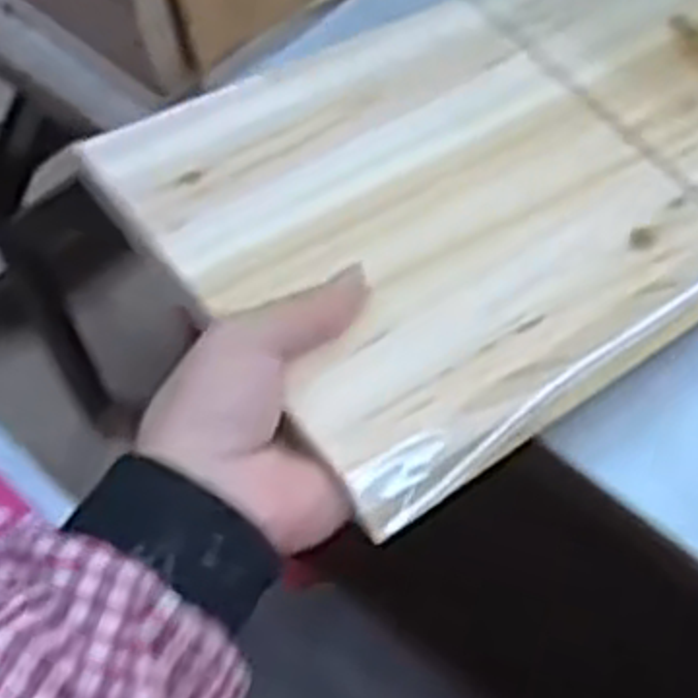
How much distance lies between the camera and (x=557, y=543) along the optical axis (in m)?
1.182

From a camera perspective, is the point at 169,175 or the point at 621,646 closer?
the point at 169,175

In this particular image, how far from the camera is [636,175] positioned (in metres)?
0.571

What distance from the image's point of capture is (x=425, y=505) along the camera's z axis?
1.599 ft

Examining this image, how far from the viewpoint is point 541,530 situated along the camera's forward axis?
3.883 ft

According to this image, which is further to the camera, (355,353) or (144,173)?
(144,173)

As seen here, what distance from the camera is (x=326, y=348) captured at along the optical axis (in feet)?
1.669

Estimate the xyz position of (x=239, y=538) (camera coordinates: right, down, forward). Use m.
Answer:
(-0.036, 0.063, 0.440)

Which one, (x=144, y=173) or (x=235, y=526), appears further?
(x=144, y=173)

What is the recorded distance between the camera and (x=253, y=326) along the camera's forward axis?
48.9 centimetres

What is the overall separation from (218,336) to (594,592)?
77.8 centimetres

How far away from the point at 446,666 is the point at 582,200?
0.696m

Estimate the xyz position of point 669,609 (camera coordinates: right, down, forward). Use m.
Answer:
(0.284, 0.231, 1.161)

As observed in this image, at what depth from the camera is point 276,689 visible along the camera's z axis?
115.3cm

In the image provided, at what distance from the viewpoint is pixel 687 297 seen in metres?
0.527

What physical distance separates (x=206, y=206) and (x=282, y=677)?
2.263 feet

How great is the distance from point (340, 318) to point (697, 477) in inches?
6.12

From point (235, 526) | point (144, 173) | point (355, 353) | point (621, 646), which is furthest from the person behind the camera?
point (621, 646)

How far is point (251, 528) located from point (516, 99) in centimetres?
25.8

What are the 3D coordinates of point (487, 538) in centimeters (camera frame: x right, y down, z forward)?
(12.4, 16.9, 118.3)

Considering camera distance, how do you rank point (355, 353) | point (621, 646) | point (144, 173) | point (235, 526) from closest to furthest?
point (235, 526) < point (355, 353) < point (144, 173) < point (621, 646)

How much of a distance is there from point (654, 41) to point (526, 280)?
0.503 feet

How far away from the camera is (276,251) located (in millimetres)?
551
